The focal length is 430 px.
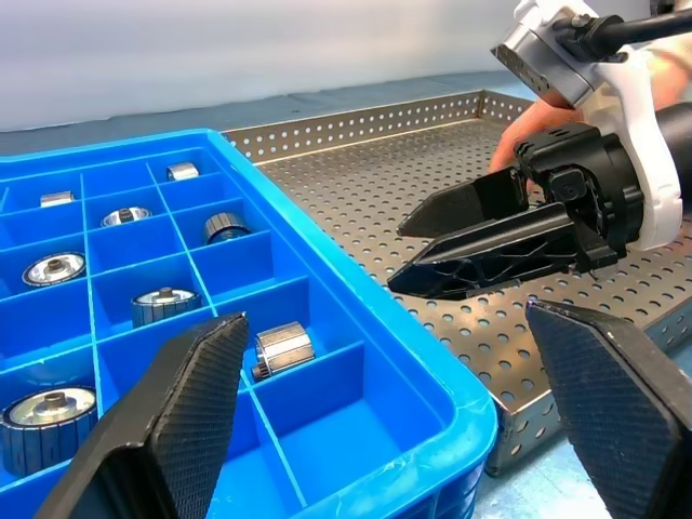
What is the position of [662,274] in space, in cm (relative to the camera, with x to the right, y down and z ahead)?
(22.2, 0.7, 29.4)

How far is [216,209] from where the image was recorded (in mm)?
289

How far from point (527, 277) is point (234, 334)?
5.00 inches

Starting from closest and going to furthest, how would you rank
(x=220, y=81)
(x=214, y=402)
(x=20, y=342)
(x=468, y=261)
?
(x=214, y=402)
(x=468, y=261)
(x=20, y=342)
(x=220, y=81)

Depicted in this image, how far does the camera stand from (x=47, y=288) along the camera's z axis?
0.21m

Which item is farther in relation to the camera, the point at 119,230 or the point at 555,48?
the point at 119,230

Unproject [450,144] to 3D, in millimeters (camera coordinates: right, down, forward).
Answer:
(130, -149, 527)

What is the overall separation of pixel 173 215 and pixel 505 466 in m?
0.24

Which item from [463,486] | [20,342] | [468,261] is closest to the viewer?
[463,486]

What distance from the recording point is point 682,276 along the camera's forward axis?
29.1 centimetres

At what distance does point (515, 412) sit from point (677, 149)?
12.5 cm

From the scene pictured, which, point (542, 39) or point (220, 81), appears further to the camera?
point (220, 81)

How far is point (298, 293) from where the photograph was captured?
220 millimetres

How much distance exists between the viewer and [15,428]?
0.16 m

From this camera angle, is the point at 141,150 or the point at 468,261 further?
the point at 141,150

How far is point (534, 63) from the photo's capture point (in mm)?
171

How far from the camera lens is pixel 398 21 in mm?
720

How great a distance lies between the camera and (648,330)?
0.25 metres

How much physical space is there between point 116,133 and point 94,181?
0.26m

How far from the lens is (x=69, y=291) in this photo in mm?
220

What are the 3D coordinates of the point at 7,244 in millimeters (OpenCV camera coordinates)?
(-216, -12, 267)

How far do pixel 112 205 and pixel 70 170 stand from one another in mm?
54

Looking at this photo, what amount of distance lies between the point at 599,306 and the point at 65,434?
0.30 meters
